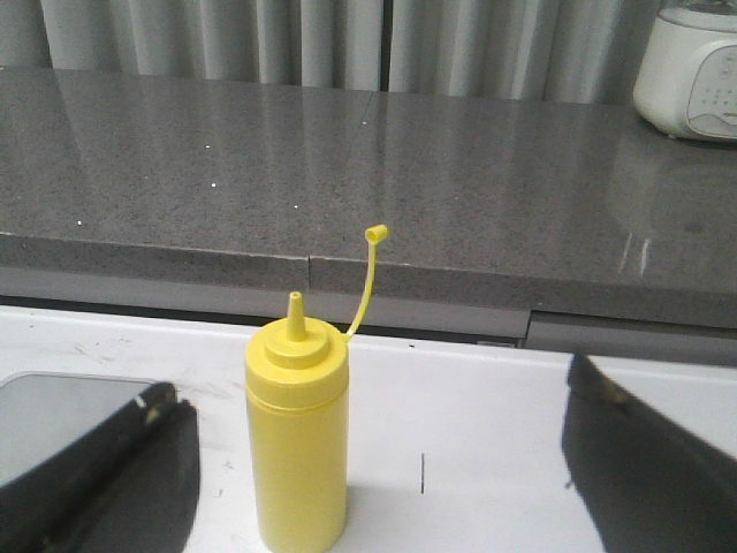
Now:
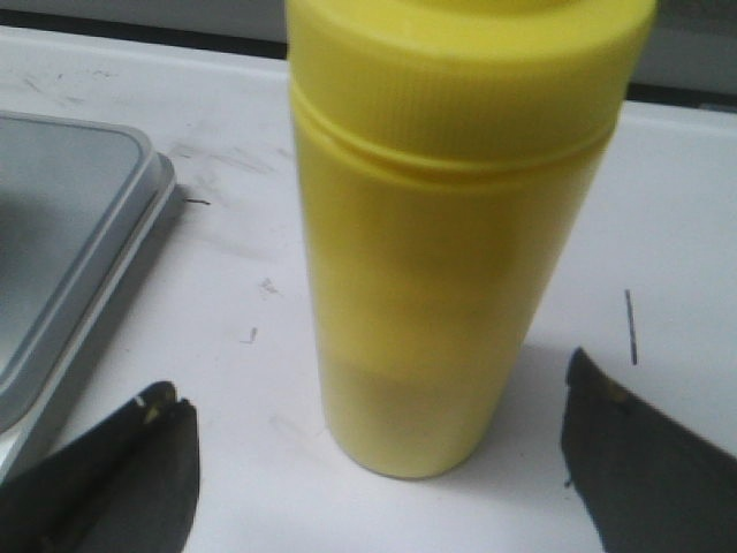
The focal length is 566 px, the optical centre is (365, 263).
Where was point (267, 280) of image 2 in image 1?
[228, 462]
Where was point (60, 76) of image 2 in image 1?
[98, 344]
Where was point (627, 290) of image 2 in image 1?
[422, 453]
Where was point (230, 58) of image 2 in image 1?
[204, 326]
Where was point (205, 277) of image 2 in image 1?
hidden
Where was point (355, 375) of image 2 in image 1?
[270, 494]
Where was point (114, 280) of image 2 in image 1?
hidden
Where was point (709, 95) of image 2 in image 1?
[482, 337]
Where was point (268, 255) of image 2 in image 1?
[228, 447]
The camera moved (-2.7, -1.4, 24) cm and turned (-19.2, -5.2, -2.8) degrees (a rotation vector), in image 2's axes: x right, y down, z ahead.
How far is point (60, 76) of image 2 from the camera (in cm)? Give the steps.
Same point in image 1: (98, 344)
Lens distortion: small
Corrected for the turn = (98, 344) rotated by (19.2, 5.2, 2.8) degrees = (157, 141)
Disparity in x = 157 − 60 = 97 px
Pixels from centre = 157 − 365 = -208 px
Depth = (focal length × move right − pixels from centre × move ahead) ÷ disparity = (566 × (-2.7) − (-208) × 24) ÷ 97 = (-1528.2 − (-4992)) ÷ 97 = 3463.8 ÷ 97 = 35.7 cm
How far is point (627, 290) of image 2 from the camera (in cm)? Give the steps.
Same point in image 1: (422, 453)
Lens distortion: small
Corrected for the turn = (422, 453) rotated by (19.2, 5.2, 2.8) degrees = (466, 261)
Disparity in x = 466 − 627 = -161 px
Pixels from centre = 466 − 365 = 101 px
Depth = (focal length × move right − pixels from centre × move ahead) ÷ disparity = (566 × (-2.7) − 101 × 24) ÷ (-161) = (-1528.2 − 2424) ÷ (-161) = -3952.2 ÷ (-161) = 24.5 cm
